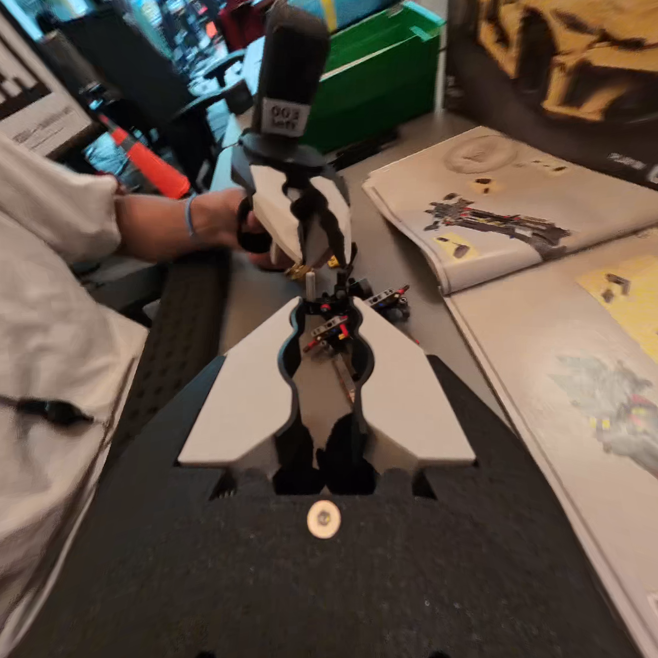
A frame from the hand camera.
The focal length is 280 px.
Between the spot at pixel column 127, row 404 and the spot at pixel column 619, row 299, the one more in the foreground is the spot at pixel column 619, row 299.
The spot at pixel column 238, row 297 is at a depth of 14.2 inches.
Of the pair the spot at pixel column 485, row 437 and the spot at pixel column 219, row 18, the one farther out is the spot at pixel column 219, row 18.
